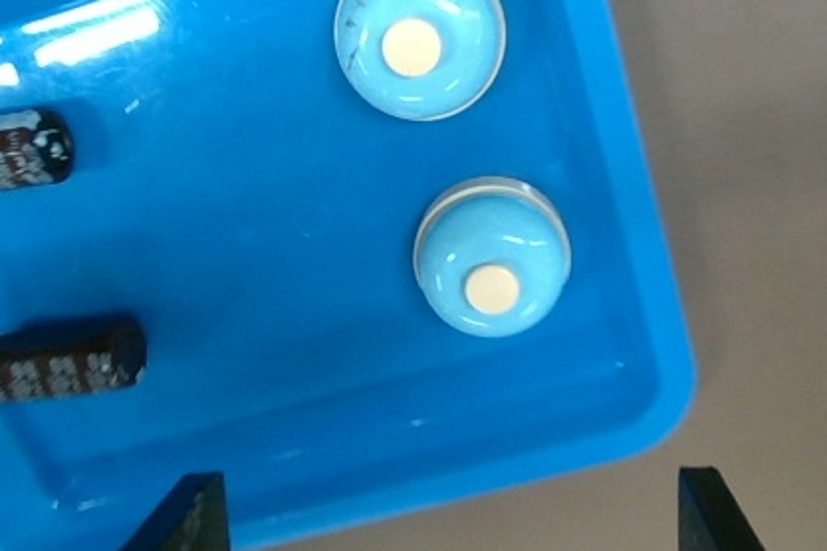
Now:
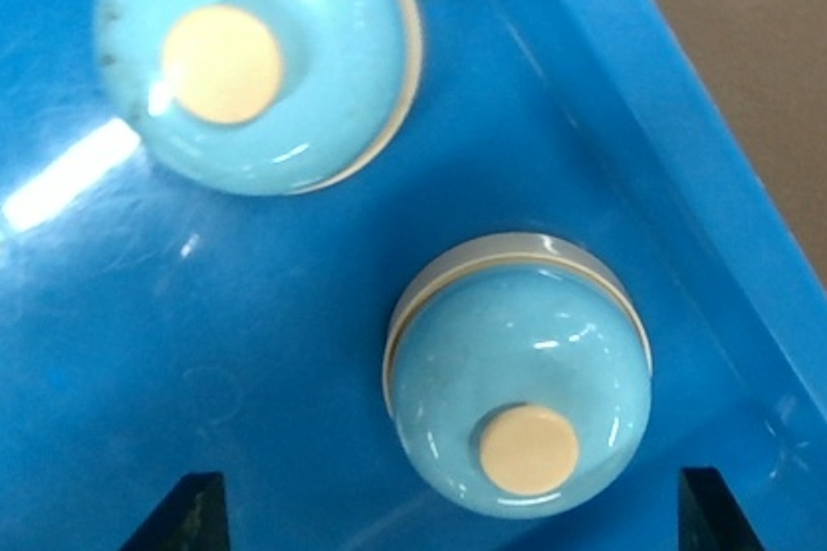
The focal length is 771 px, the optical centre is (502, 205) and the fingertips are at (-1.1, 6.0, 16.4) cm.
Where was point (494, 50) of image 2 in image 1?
[538, 76]
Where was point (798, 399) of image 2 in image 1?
[641, 325]
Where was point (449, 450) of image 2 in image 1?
[447, 280]
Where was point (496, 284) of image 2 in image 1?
[497, 201]
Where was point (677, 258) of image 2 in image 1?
[598, 221]
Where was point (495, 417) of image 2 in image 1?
[479, 267]
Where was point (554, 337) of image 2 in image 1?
[521, 237]
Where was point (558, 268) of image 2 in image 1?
[532, 203]
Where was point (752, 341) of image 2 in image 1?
[625, 281]
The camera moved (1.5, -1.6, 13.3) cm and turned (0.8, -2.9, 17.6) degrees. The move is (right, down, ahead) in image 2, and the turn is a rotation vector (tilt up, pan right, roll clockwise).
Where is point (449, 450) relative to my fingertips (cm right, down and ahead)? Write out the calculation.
Same point in image 1: (447, 280)
Lens distortion: small
With the camera's turn undone = (447, 280) rotated by (-0.8, 2.9, -17.6) degrees = (512, 298)
Shift in y = 298 - 450 = -152 px
Pixels from centre = 298 - 205 = 93 px
Depth = (focal length * move down - pixels from centre * move ahead) / shift = (771 * (-1.6) - 93 * 13.3) / (-152) = (-1233.6 - 1236.9) / (-152) = -2470.5 / (-152) = 16.3 cm
Right of the camera = (x - centre x) * depth / focal length = (449 - 502) * 16.3 / 771 = -1.1 cm
Down from the camera = (y - centre y) * depth / focal length = (450 - 205) * 16.3 / 771 = 5.2 cm
Offset = (right, down, depth) - fingertips = (-1.1, 5.2, 16.3) - (-1.1, 6.0, 16.4) = (0.0, -0.8, -0.1) cm
Between the fingers? yes
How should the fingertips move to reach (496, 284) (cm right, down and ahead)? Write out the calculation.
Same point in image 1: (497, 201)
Lens distortion: small
With the camera's turn undone = (497, 201) rotated by (-0.8, 2.9, -17.6) degrees = (536, 207)
Shift in y = 207 - 284 = -77 px
Pixels from centre = 207 - 205 = 2 px
Depth = (focal length * move down - pixels from centre * move ahead) / shift = (771 * (-1.6) - 2 * 13.3) / (-77) = (-1233.6 - 26.6) / (-77) = -1260.2 / (-77) = 16.4 cm
Right of the camera = (x - centre x) * depth / focal length = (496 - 502) * 16.4 / 771 = -0.1 cm
Down from the camera = (y - centre y) * depth / focal length = (284 - 205) * 16.4 / 771 = 1.7 cm
Offset = (right, down, depth) - fingertips = (-0.1, 1.7, 16.4) - (-1.1, 6.0, 16.4) = (1.0, -4.3, 0.0) cm
Between the fingers? no
